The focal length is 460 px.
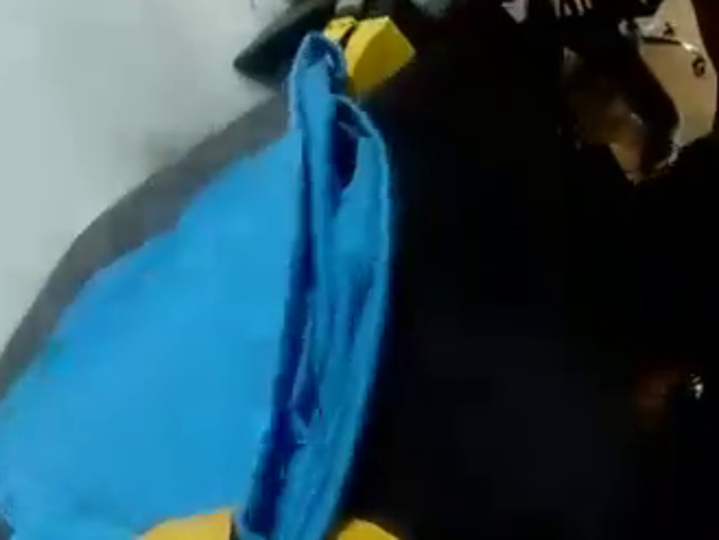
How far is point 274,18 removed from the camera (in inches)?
55.97

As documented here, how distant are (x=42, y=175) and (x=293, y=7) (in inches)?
39.42

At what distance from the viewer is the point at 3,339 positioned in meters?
0.534

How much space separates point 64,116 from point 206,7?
2.126 feet

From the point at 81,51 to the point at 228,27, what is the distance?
551 millimetres

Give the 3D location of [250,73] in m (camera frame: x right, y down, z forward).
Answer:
(-0.291, -0.574, 1.229)

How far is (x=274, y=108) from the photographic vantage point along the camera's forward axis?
452 millimetres

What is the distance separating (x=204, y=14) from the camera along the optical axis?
1.117 meters

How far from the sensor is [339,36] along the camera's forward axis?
23.5 centimetres

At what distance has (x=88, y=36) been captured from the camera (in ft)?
2.525

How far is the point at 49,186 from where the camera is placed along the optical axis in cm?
65.6

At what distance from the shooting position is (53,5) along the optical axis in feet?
2.285

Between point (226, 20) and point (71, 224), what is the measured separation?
0.847m

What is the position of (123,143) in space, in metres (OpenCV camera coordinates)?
(-0.457, -0.264, 0.814)

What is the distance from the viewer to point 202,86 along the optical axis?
1054 mm

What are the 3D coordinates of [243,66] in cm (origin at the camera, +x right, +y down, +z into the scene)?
(-30.4, -58.6, 120.4)
